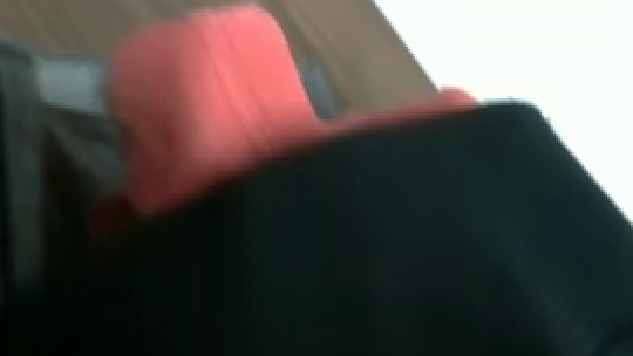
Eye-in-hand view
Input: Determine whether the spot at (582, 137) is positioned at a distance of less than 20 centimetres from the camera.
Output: Nope.
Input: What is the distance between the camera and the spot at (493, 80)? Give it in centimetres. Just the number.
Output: 43.1
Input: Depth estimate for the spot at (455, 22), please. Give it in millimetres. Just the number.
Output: 425
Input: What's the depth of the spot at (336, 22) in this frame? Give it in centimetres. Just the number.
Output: 40.4
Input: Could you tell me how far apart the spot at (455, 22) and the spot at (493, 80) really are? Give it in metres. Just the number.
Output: 0.039
